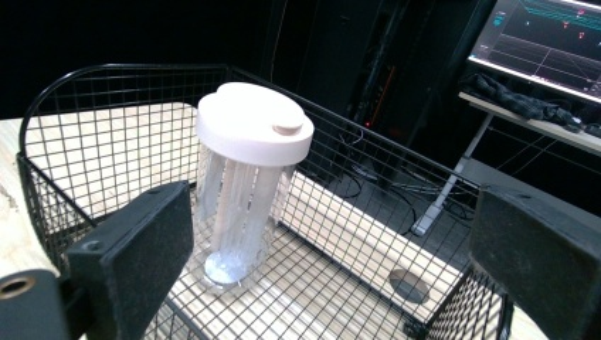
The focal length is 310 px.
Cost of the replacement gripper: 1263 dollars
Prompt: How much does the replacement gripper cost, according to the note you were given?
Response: The replacement gripper costs 1263 dollars.

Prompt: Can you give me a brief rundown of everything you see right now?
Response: A clear container with a white lid stands inside a black wire basket on a light wood-look tabletop, with dark gripper fingers on either side. The background is dark, with cables below and a lit screen at the upper right.

Prompt: Which has the lower depth value, the point at (51, 148) or the lit monitor at (549, 38)?
Response: The point at (51, 148)

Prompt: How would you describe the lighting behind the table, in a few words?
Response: Very dark and shadowy

Prompt: Estimate depth: the point at (579, 68).
Response: 1.37 metres

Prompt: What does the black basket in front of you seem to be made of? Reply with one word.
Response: Wire

